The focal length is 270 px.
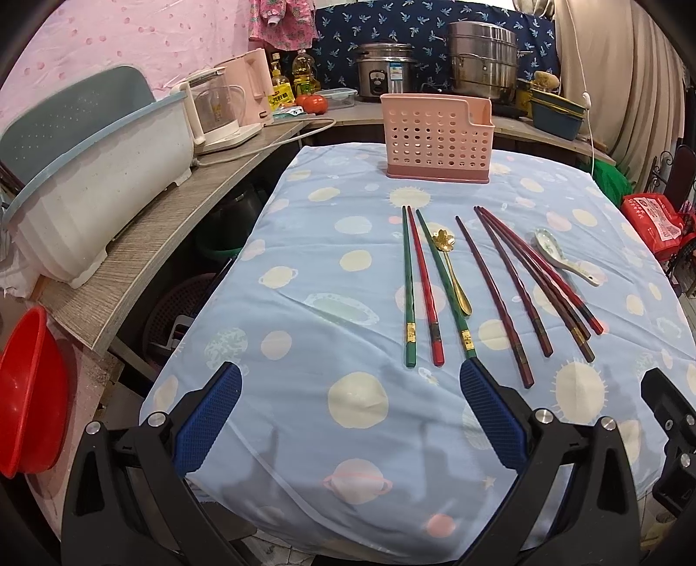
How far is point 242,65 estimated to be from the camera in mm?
501

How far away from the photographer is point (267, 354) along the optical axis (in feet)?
0.745

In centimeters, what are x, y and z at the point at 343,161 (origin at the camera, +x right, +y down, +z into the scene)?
(-1.0, -25.0, 51.6)

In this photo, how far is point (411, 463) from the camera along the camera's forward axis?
0.150 metres

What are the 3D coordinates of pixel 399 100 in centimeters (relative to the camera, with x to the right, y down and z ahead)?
(7.9, -28.0, 33.8)

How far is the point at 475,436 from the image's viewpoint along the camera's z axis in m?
0.155

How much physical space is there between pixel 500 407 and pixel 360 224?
300 mm

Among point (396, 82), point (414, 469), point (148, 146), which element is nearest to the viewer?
point (414, 469)

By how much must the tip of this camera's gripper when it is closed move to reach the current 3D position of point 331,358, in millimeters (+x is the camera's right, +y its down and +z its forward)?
(-14, 29, 87)

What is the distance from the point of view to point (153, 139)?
310 mm

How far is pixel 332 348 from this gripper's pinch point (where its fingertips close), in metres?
0.098

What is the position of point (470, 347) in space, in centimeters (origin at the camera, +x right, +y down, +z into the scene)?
(10.1, 5.3, 20.1)

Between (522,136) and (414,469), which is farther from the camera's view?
(522,136)

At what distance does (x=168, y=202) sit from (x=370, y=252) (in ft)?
1.175

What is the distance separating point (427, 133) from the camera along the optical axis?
36.6 centimetres

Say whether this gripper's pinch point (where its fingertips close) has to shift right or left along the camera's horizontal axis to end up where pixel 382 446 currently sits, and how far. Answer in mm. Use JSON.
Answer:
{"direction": "right", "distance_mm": 24}

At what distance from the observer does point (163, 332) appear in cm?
52.8

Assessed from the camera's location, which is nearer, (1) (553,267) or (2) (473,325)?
(2) (473,325)

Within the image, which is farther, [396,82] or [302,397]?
[396,82]

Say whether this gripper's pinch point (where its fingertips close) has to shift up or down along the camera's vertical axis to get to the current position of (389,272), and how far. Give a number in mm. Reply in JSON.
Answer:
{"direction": "up", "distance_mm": 45}

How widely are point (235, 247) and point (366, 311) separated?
537 millimetres

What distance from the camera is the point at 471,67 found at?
0.624 metres

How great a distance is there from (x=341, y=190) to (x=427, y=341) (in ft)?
0.989

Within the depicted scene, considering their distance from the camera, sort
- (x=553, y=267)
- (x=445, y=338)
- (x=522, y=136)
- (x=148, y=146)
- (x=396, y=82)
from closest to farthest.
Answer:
(x=445, y=338) → (x=553, y=267) → (x=148, y=146) → (x=522, y=136) → (x=396, y=82)

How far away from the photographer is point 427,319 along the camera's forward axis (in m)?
0.232

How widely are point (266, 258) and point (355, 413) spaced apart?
0.217m

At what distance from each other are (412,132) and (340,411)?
400 mm
